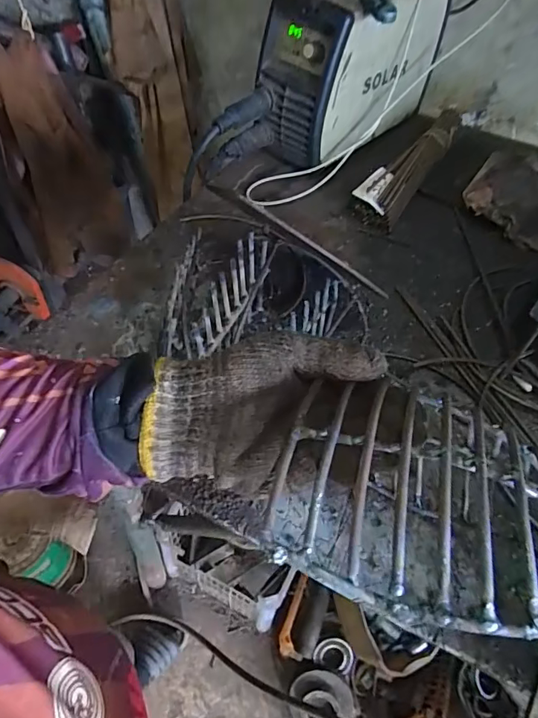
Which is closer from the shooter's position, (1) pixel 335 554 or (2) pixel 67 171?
(1) pixel 335 554

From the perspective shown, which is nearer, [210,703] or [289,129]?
[289,129]

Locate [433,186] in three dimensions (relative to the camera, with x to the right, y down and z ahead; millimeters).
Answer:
(272, -286, 774)

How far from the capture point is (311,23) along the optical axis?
0.669 m

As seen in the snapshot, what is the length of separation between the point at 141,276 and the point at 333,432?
0.412 metres

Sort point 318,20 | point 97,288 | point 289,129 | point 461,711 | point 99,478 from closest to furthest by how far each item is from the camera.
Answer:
1. point 99,478
2. point 97,288
3. point 318,20
4. point 289,129
5. point 461,711

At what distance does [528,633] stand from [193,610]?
1.115m

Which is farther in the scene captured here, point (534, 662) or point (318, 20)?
point (318, 20)

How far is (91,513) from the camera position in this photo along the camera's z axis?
3.734ft

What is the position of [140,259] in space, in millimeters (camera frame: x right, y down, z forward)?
(-165, -128, 603)

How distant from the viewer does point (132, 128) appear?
1.153 metres

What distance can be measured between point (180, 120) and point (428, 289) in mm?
772

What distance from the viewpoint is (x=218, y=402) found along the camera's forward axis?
0.277 metres

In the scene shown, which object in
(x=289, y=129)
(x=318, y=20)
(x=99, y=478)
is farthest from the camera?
(x=289, y=129)

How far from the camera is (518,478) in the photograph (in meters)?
0.244

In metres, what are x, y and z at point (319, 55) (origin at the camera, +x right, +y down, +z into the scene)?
(0.075, -0.444, 0.686)

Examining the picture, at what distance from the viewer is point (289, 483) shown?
0.934ft

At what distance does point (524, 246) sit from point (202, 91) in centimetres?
85.8

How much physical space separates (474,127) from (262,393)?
1023mm

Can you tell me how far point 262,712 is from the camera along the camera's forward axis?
1029mm

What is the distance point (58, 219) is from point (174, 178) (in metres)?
0.326

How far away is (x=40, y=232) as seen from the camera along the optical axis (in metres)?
1.150

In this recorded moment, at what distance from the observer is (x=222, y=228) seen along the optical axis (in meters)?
0.700
